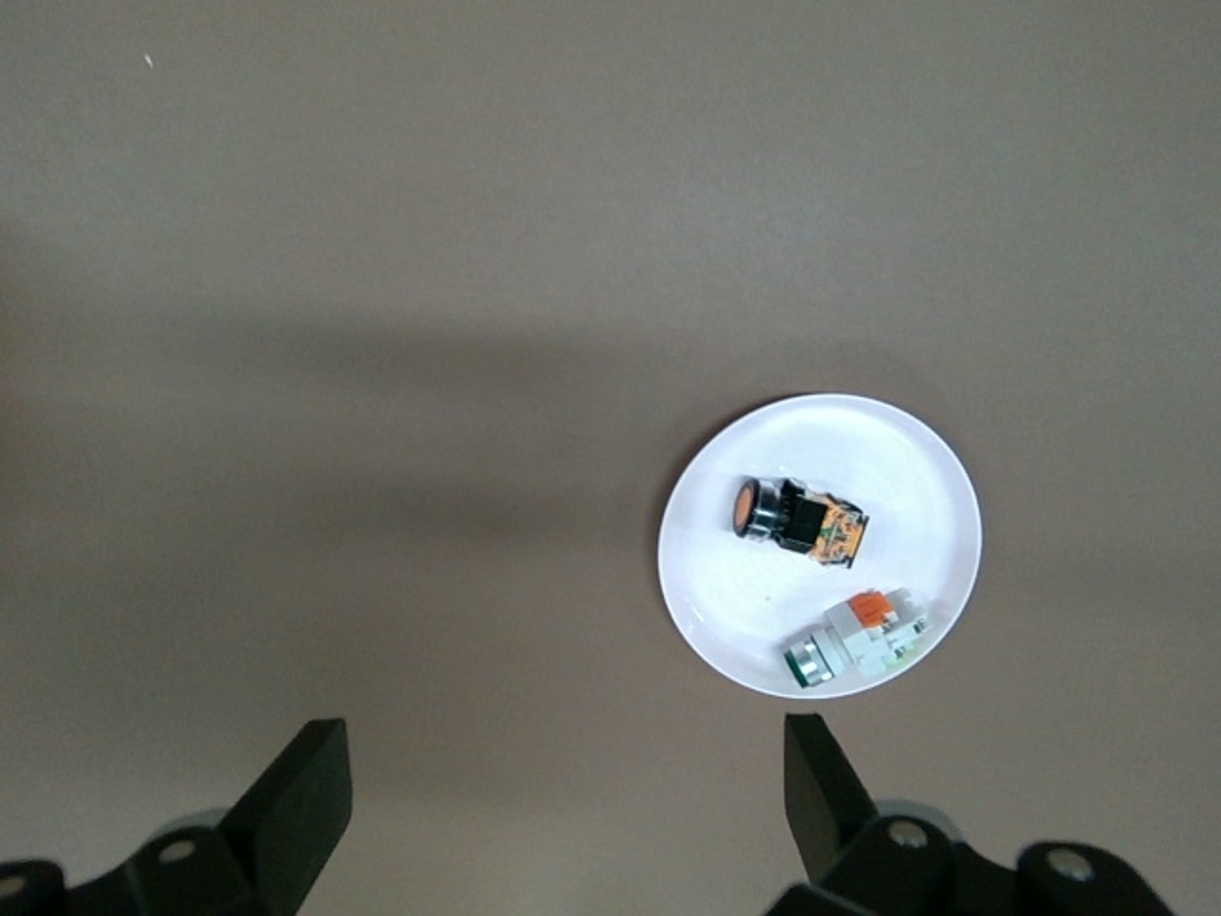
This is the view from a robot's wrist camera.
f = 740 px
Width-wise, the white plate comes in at 18.6 centimeters.
